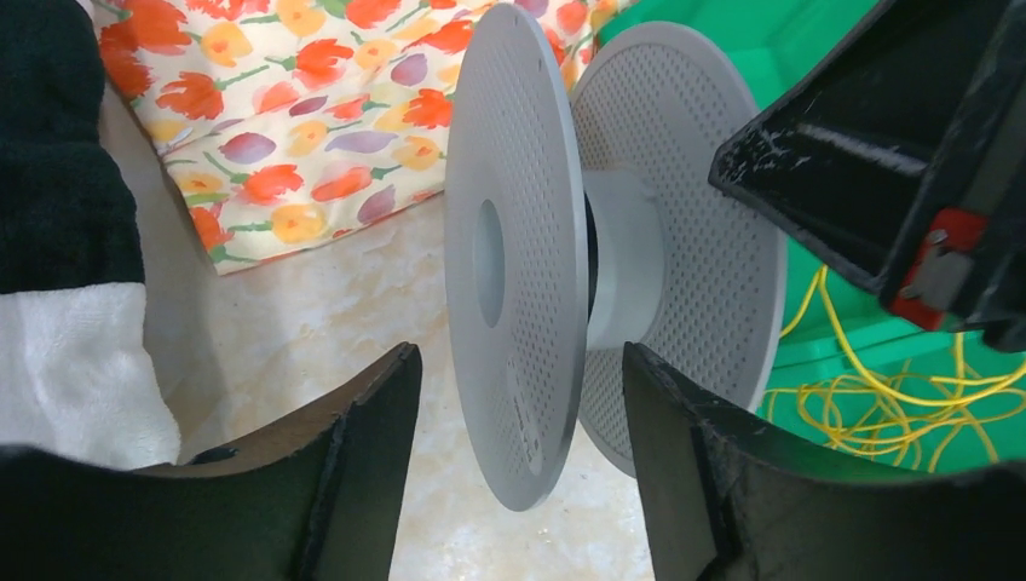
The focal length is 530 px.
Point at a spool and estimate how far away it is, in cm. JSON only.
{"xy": [643, 263], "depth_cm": 19.6}
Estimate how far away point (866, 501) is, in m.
0.045
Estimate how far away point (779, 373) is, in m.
0.293
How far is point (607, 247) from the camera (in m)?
0.194
